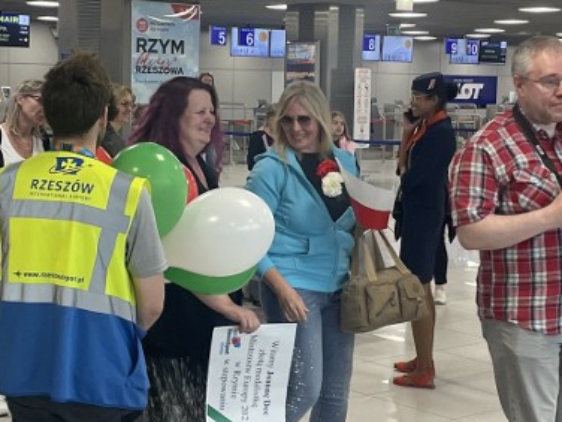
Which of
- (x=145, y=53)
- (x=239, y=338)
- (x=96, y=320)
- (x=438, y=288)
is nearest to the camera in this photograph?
(x=96, y=320)

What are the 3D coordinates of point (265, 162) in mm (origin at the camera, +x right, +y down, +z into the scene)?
(-52, -158, 3714)

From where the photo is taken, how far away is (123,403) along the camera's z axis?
8.83 ft

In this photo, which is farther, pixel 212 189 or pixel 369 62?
pixel 369 62

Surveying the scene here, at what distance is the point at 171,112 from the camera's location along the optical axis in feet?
11.4

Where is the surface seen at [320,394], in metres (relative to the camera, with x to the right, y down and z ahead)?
(0.13, 0.63, 3.94)

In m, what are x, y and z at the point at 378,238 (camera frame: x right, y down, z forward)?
(0.32, 0.09, 3.82)

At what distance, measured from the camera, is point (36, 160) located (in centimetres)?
271

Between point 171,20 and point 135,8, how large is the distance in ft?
1.16

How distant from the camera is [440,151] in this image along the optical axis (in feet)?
16.7

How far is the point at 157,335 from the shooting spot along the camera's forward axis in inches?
137

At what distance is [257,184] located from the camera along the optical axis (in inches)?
145

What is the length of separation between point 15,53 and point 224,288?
22.5m

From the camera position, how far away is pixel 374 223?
3733 millimetres

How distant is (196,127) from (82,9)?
295 inches

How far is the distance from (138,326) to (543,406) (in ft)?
4.27

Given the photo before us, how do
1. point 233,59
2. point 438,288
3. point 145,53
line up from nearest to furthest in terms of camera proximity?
1. point 438,288
2. point 145,53
3. point 233,59

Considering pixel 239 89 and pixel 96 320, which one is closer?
pixel 96 320

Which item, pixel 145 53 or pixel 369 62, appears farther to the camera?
pixel 369 62

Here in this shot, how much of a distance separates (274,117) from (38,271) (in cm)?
135

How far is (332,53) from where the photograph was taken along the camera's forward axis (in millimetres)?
19063

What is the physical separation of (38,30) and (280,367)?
22.3 metres

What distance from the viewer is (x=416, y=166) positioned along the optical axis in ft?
16.7
